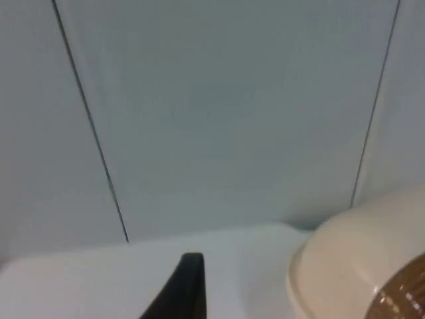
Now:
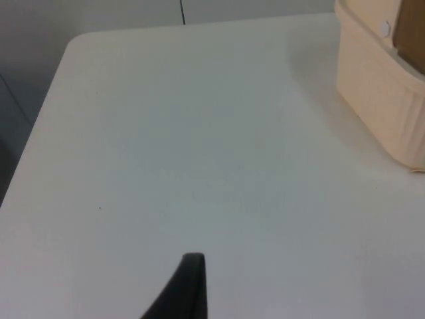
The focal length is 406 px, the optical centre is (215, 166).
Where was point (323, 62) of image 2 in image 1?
[275, 301]
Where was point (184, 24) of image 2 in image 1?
[127, 242]
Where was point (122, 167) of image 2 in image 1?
out of view
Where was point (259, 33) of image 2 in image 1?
[204, 255]
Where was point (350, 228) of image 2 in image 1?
out of view
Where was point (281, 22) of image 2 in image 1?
[227, 237]
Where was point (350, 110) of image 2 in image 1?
out of view
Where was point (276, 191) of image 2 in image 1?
out of view
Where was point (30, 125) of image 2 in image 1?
out of view
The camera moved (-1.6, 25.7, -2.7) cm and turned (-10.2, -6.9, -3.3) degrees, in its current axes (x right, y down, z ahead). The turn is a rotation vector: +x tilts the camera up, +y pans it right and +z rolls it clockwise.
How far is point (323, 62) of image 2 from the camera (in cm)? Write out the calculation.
In image 1: (275, 301)
Lens distortion: small
With the camera's turn undone = (275, 301) rotated by (10.2, 6.9, 3.3) degrees = (317, 231)
Parallax in y = 231 - 62 = 169 px
Pixels from centre = 231 - 166 = 65 px
Depth = (focal length · move down - pixels from centre · move ahead) / parallax = (406 · 25.7 - 65 · (-2.7)) / 169 = (10434.2 - (-175.5)) / 169 = 10609.7 / 169 = 62.8 cm
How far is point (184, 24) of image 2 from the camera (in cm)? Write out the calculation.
In image 1: (127, 242)
Lens distortion: small
With the camera's turn undone = (127, 242) rotated by (10.2, 6.9, 3.3) degrees = (176, 164)
Parallax in y = 164 - 24 = 140 px
Pixels from centre = 164 - 166 = -2 px
Depth = (focal length · move down - pixels from centre · move ahead) / parallax = (406 · 25.7 - (-2) · (-2.7)) / 140 = (10434.2 - 5.4) / 140 = 10428.8 / 140 = 74.5 cm
